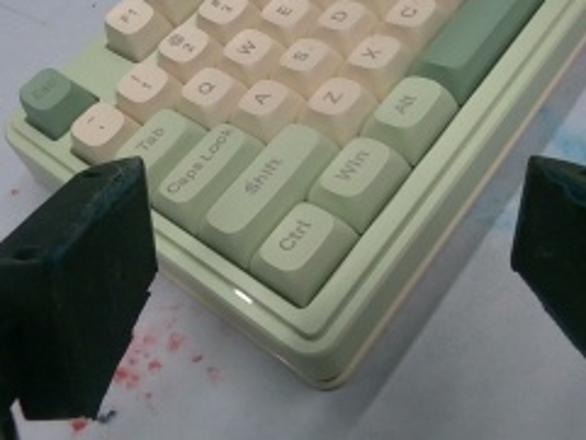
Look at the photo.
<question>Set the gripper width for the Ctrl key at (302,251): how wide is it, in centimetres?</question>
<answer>approx. 1.7 centimetres</answer>
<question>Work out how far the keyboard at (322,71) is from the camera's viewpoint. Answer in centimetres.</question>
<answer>approx. 15.3 centimetres</answer>
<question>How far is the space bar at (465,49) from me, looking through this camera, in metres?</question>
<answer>approx. 0.144 metres</answer>
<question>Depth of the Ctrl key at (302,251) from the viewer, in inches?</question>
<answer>approx. 4.8 inches</answer>
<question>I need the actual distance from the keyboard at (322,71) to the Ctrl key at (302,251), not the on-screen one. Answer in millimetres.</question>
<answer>approx. 60 millimetres</answer>
